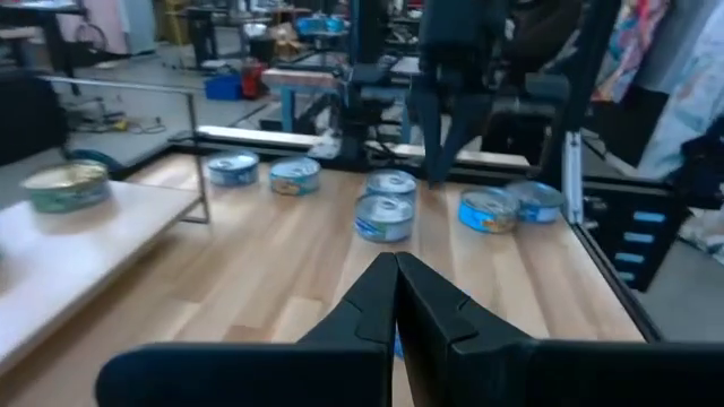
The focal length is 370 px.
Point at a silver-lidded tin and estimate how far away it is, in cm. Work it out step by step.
Position in the image: (382, 209)
Edge pixels: (356, 216), (412, 221)
Apparent size = √((412 - 356)² + (221 - 216)²) = 56 px
True size ≈ 7.6 cm
Distance = focal length × true size / apparent size = 370 × 7.6 / 56 = 50.2 cm
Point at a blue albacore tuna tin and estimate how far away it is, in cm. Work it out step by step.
Position in the image: (232, 165)
Edge pixels: (210, 171), (257, 167)
Apparent size = √((257 - 210)² + (171 - 167)²) = 47 px
True size ≈ 7.7 cm
Distance = focal length × true size / apparent size = 370 × 7.7 / 47 = 60.6 cm
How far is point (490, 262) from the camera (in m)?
0.460
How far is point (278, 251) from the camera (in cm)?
46.1
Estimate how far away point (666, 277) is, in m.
1.957
